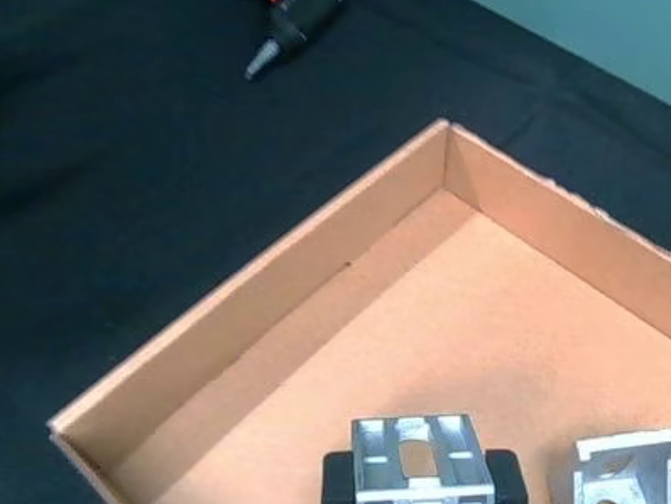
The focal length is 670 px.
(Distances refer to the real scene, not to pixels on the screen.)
> Work out how far point (372, 410) is from point (207, 405).
The vector from point (372, 410) to point (207, 405) has a length of 6.4 centimeters.
> Depth check: which is nearer the camera, point (146, 180) or point (372, 410)?
Of point (146, 180) and point (372, 410), the one in front from the camera's view is point (372, 410).
> Does point (261, 63) or point (377, 308) sit farther from the camera?
Ranking point (261, 63) and point (377, 308) by depth, the farther comes out as point (261, 63).
> Is point (207, 405) further away from the camera than point (599, 169)? Answer yes or no.
no
